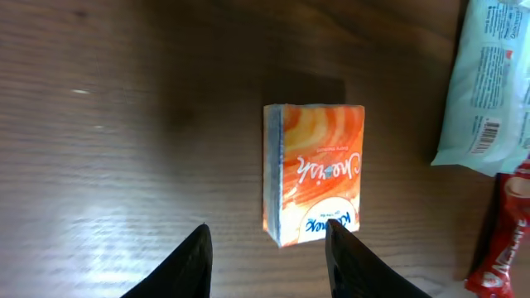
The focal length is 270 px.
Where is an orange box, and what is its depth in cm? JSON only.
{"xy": [315, 173], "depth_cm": 13.7}
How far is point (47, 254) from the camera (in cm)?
13.0
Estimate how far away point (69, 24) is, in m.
0.121
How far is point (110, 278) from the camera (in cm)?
14.1
